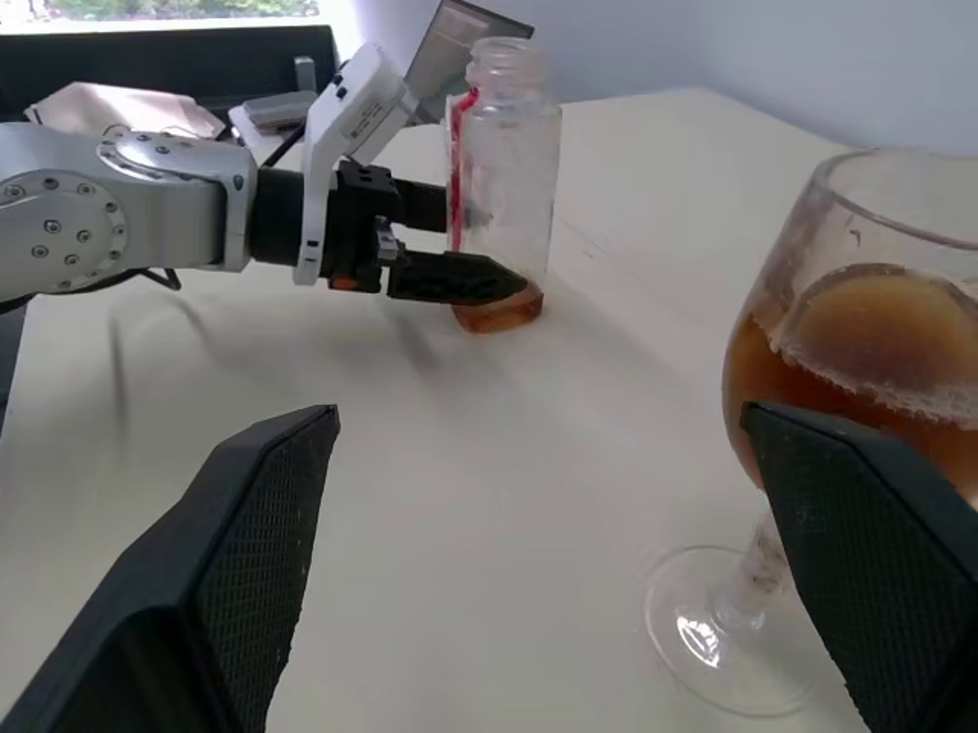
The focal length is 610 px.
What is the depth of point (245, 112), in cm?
100.2
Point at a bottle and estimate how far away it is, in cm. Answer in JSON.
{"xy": [505, 125], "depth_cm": 31.2}
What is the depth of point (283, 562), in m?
0.077
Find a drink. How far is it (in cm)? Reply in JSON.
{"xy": [521, 309], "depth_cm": 38.6}
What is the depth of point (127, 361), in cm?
35.4
